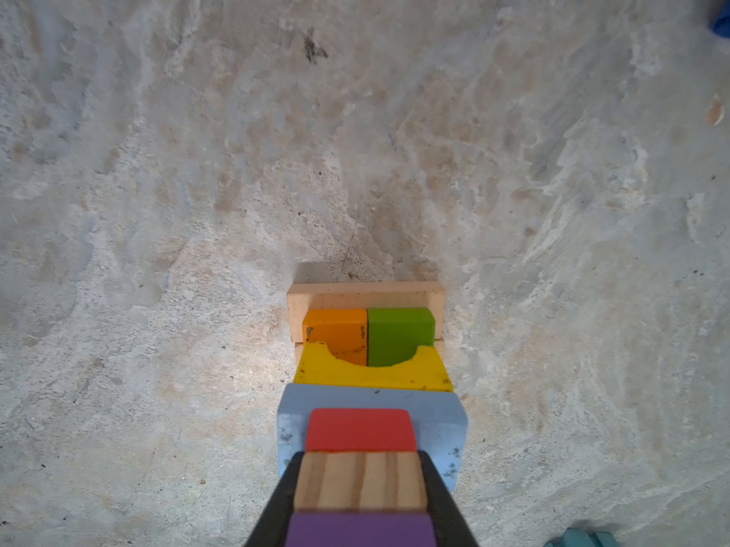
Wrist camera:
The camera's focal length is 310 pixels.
In this image, the blue block at (439,418) sits on the gripper's right.
On the wrist cam picture, the blue block at (439,418) is away from where the fingers aim, vertically, by 1.1 centimeters up.
